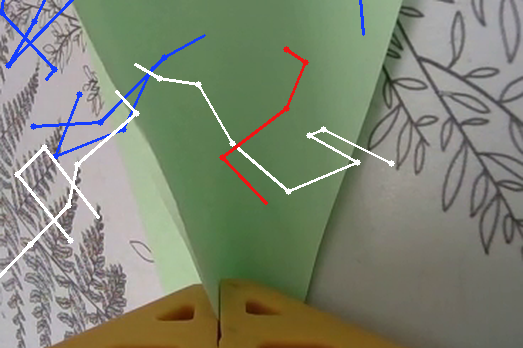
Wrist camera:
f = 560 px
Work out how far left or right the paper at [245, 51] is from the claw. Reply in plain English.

The horizontal offset in the image from the tool tip to the paper at [245, 51] is 0.4 cm right.

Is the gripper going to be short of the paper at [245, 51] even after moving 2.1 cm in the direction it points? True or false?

false

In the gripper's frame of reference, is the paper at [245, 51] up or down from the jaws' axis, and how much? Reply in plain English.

The up/down move of the end effector in its own frame that lines it up with the paper at [245, 51] is 4.3 cm up.

